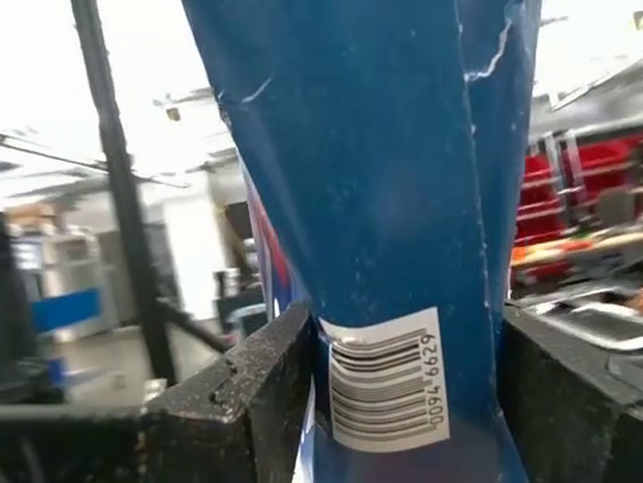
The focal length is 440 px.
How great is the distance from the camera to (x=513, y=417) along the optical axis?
84mm

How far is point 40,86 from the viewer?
339.3 centimetres

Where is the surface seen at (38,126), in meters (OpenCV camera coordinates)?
(-2.325, -0.943, 3.715)

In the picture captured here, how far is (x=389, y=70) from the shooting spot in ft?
0.237

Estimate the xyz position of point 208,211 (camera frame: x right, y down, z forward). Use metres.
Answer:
(-1.104, -0.296, 4.344)

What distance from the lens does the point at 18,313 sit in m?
0.763

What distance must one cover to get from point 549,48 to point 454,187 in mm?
4649

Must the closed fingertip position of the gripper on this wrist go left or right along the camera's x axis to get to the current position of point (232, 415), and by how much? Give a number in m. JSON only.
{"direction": "left", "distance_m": 0.030}

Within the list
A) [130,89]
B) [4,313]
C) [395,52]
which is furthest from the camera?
[130,89]

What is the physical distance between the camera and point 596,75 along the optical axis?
3.848m

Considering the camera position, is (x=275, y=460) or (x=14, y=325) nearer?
(x=275, y=460)

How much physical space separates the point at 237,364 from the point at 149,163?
4541 millimetres

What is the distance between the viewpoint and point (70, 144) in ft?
12.583

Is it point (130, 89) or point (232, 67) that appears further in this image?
point (130, 89)

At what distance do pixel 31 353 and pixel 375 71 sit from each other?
2.910 feet

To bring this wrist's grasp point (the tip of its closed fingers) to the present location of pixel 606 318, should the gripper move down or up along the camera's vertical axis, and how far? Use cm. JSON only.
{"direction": "down", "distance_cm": 4.9}

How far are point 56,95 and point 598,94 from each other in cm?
469.8

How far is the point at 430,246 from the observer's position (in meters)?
0.079

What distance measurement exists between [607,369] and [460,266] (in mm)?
29

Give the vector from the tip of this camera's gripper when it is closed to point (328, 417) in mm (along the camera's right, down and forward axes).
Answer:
(-17, 17, -20)

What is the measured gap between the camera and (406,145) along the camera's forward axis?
0.075 metres

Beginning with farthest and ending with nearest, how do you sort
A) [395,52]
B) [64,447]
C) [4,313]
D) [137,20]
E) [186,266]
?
[186,266] > [137,20] > [4,313] > [395,52] > [64,447]

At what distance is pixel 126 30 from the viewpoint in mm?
3187

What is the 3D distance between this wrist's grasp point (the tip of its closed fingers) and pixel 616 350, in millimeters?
257

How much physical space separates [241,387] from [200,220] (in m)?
4.435

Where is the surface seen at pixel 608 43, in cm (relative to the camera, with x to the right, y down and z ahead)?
(265.3, -182.7, 375.8)

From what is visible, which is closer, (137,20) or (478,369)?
(478,369)
